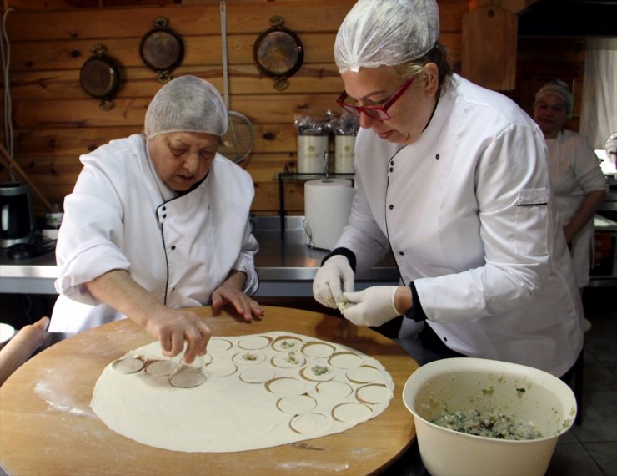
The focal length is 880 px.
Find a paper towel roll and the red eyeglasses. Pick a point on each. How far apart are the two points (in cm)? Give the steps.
Paper towel roll: pixel (326, 210), depth ≈ 263.4 cm
Red eyeglasses: pixel (374, 109), depth ≈ 158.7 cm
Gap across the image ≈ 16.5 cm
Depth gap = 263.4 - 158.7 = 104.7 cm
Distance = sqrt(gap across the image^2 + depth gap^2) = sqrt(16.5^2 + 104.7^2) = 106.0 cm
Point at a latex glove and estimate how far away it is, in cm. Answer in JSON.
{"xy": [371, 306], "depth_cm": 166.2}
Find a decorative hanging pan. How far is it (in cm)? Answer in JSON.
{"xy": [278, 53], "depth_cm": 279.3}
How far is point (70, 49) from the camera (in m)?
2.868
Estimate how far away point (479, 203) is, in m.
1.629
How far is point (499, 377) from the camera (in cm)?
143.8
